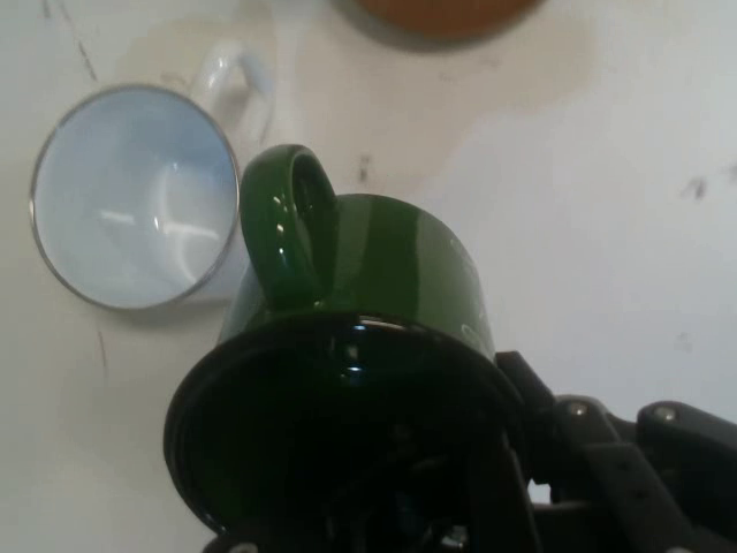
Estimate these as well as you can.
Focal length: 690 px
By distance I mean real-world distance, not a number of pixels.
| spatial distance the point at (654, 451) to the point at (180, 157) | 0.29 m. |
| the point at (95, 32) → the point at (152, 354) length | 0.19 m. |
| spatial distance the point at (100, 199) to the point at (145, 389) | 0.12 m. |
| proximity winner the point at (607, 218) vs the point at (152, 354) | The point at (607, 218). |
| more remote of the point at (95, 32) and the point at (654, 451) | The point at (95, 32). |
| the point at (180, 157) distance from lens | 0.37 m. |
